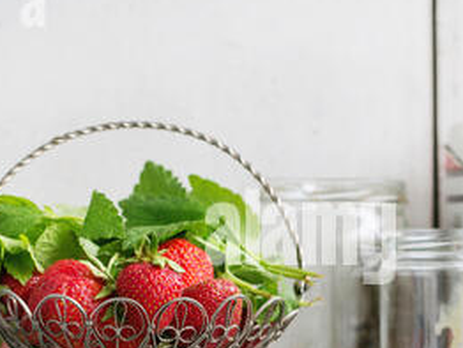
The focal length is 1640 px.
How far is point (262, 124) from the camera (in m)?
1.065
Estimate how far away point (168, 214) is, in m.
0.906
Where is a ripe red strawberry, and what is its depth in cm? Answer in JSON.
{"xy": [66, 310], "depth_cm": 86.5}
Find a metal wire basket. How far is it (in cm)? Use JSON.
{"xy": [126, 331], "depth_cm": 87.0}
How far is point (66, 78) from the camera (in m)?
1.066
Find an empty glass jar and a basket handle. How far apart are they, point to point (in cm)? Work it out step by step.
Empty glass jar: at (336, 295), depth ≈ 99.5 cm
Basket handle: at (147, 128), depth ≈ 98.4 cm
Difference across the image ≈ 15.2 cm
Depth difference = 99.5 - 98.4 = 1.1 cm
Straight-line distance = √(difference across the image² + depth difference²) = √(15.2² + 1.1²) = 15.2 cm
